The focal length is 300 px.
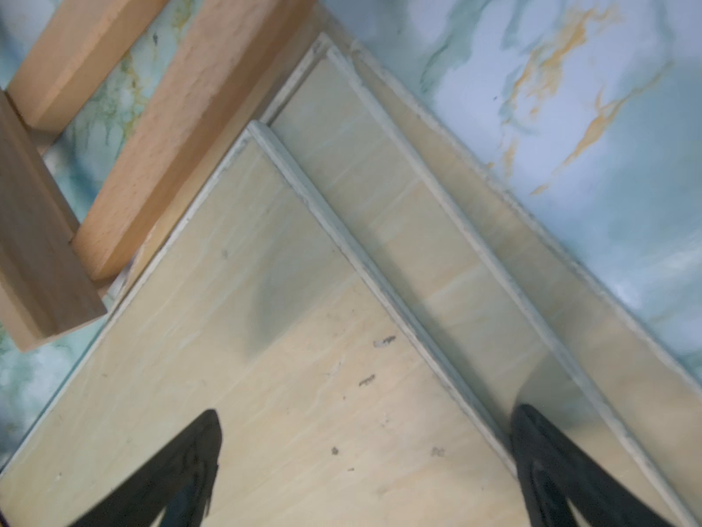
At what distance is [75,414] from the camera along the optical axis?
17.3 centimetres

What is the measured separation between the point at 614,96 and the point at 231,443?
19.0 centimetres

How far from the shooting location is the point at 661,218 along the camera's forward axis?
0.273 ft

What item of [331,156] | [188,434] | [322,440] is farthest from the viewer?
[322,440]

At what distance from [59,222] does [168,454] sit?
0.379 ft

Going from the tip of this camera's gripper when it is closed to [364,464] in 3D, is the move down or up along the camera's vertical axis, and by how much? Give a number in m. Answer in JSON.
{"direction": "down", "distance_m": 0.028}

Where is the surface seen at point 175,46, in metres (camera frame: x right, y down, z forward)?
(-0.070, -0.081, 0.117)

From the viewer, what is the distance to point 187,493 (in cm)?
8.3

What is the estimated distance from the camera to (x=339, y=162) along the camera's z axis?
10.2 centimetres

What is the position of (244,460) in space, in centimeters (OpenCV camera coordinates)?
(-5.0, 8.7, 14.2)

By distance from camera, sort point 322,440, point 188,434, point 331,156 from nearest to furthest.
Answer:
point 188,434
point 331,156
point 322,440

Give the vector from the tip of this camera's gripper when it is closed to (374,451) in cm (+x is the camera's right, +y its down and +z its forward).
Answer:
(0.7, 2.1, 2.2)

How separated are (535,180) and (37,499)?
340mm

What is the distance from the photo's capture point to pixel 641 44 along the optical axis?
0.250 feet

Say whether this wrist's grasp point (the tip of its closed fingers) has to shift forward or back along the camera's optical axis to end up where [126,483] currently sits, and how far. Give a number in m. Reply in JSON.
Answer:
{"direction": "back", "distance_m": 0.031}

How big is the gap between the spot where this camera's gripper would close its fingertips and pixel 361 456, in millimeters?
35

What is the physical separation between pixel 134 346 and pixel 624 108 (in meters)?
0.210

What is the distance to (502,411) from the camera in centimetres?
10.2

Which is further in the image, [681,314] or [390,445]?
[390,445]

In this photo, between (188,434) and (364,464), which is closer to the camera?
(188,434)

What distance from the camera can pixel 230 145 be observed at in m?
0.108

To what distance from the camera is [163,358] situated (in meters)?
0.143

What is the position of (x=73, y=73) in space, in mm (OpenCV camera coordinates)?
(-113, -72, 121)

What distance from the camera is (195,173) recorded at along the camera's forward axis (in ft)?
0.376

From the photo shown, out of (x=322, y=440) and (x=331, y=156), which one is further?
(x=322, y=440)

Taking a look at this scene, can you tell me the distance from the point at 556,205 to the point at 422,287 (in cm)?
4.7

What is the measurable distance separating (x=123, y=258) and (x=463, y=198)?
14.4 cm
